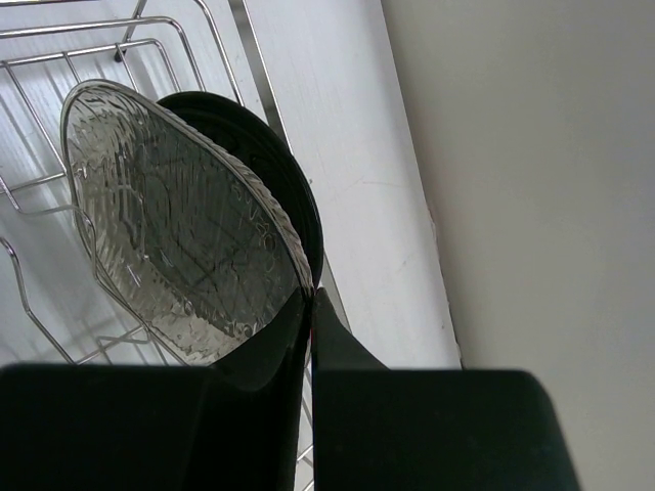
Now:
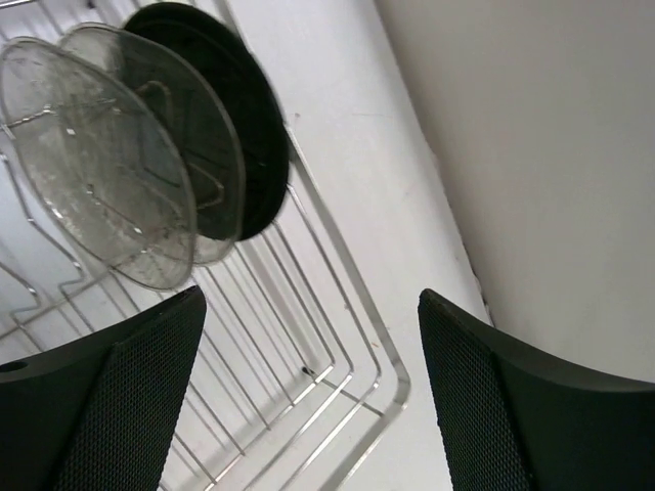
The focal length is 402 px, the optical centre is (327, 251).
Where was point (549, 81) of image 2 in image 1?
[558, 183]
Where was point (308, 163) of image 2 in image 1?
hidden
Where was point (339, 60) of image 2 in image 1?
[357, 128]
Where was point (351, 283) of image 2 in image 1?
hidden
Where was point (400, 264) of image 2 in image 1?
[390, 333]
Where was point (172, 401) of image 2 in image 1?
on the gripper
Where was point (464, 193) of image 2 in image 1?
[457, 265]
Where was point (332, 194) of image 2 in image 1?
[334, 263]
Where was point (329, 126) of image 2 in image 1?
[340, 194]
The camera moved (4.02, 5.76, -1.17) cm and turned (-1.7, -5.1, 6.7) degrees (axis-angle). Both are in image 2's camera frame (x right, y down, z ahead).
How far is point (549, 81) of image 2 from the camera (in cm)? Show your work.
In image 1: (558, 183)
Lens distortion: small
Corrected for the turn = (558, 183) rotated by (1.7, 5.1, -6.7) degrees = (599, 136)
Parallax in y = 136 - 81 = 55 px
Pixels from centre = 136 - 251 = -115 px
Depth = (focal length * move down - pixels from centre * move ahead) / parallax = (402 * 5.76 - (-115) * (-1.17)) / 55 = (2315.52 - 134.55) / 55 = 2180.97 / 55 = 39.7 cm
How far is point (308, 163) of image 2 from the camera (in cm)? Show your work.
In image 1: hidden, so can't triangulate
Depth ~ 40.8 cm
